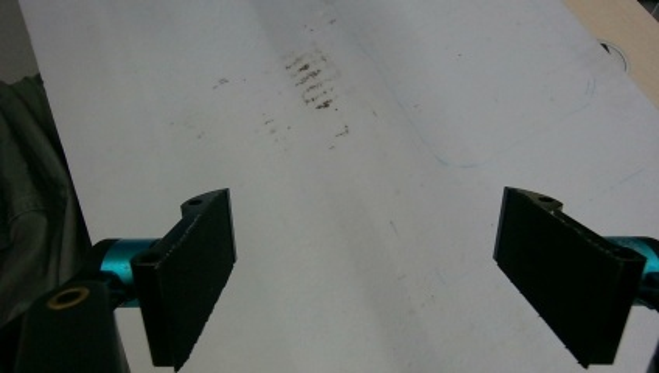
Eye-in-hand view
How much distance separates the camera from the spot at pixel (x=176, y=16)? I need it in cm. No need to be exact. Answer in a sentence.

In this image, the depth of the spot at pixel (x=176, y=16) is roughly 35cm.

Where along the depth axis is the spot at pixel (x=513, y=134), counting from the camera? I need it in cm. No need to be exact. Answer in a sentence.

The spot at pixel (x=513, y=134) is at a depth of 30cm.

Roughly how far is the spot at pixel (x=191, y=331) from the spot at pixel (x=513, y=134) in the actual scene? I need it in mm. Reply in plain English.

Straight-line distance, the spot at pixel (x=191, y=331) to the spot at pixel (x=513, y=134): 311mm.

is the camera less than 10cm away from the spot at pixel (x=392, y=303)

no

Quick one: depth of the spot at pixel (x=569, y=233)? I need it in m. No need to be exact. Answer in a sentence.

The spot at pixel (x=569, y=233) lies at roughly 0.07m from the camera.

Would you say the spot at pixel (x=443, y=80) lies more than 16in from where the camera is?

no

